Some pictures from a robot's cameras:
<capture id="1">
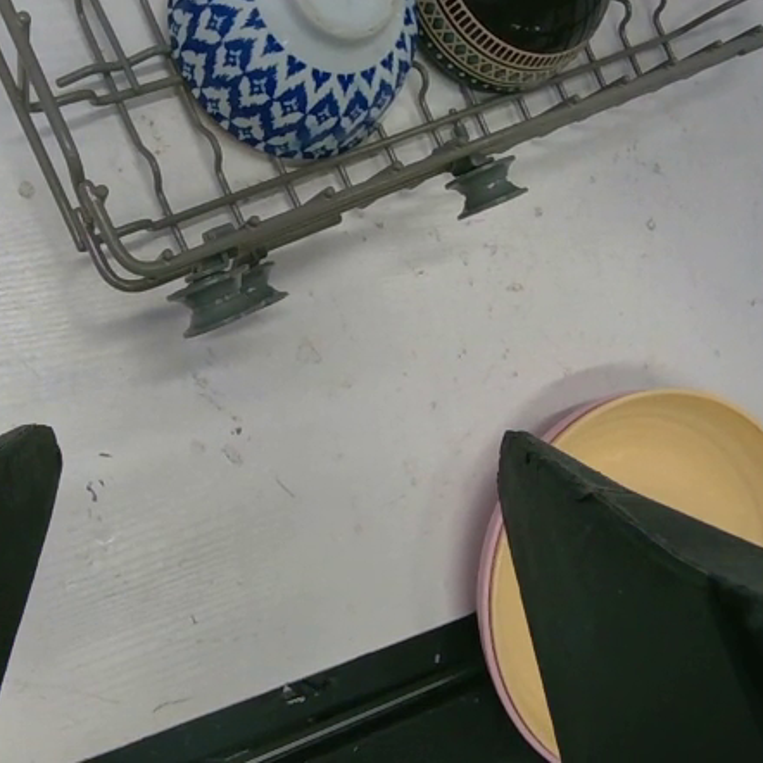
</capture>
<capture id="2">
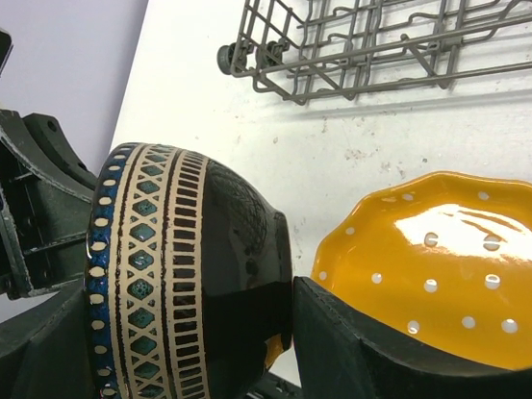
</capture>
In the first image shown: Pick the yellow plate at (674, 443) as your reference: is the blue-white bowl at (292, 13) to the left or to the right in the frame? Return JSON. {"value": "left"}
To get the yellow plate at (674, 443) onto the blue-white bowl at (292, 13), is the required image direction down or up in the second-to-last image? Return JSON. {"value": "up"}
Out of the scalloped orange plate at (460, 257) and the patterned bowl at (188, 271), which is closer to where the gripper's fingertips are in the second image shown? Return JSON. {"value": "patterned bowl"}
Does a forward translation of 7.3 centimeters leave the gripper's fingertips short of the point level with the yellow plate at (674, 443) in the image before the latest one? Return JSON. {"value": true}
